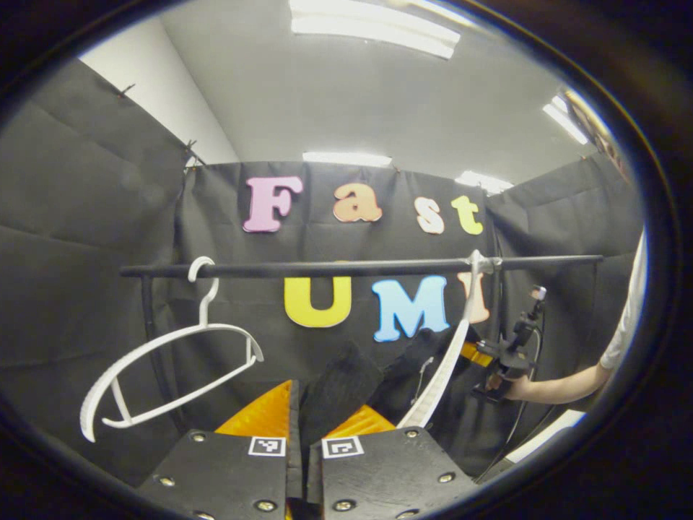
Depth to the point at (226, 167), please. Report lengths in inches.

approximately 39.8 inches

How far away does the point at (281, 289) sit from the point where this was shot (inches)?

approximately 36.0 inches

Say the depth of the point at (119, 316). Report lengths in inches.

approximately 18.0 inches

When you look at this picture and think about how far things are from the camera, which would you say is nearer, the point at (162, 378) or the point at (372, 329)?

the point at (162, 378)

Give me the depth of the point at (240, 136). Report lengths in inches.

approximately 84.1 inches

